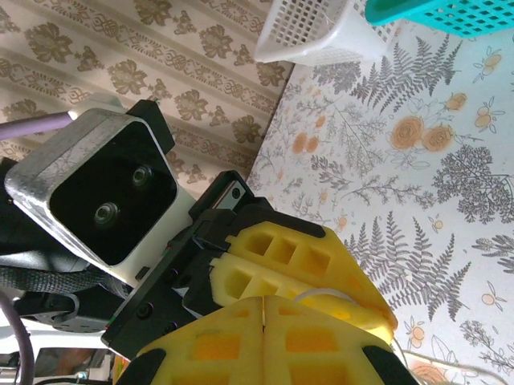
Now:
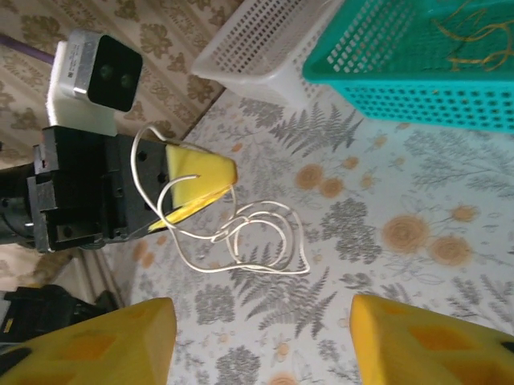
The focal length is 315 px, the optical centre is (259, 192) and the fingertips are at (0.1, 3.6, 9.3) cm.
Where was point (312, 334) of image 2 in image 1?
[450, 314]
